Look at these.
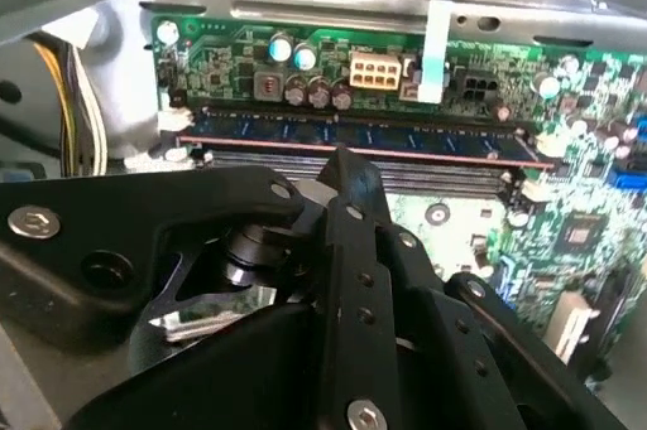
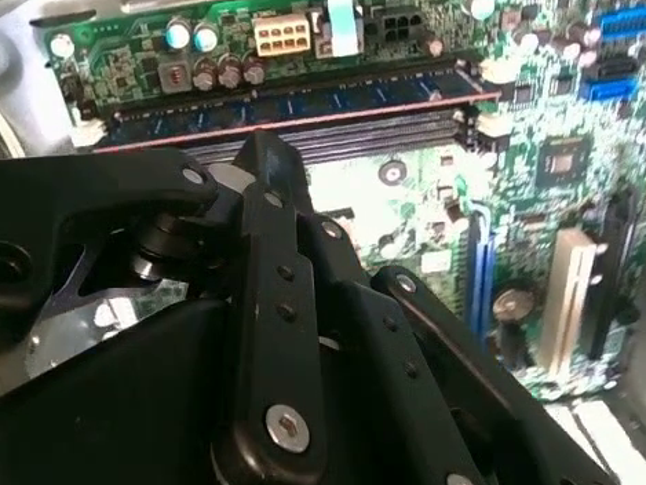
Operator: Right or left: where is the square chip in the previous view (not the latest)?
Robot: Right
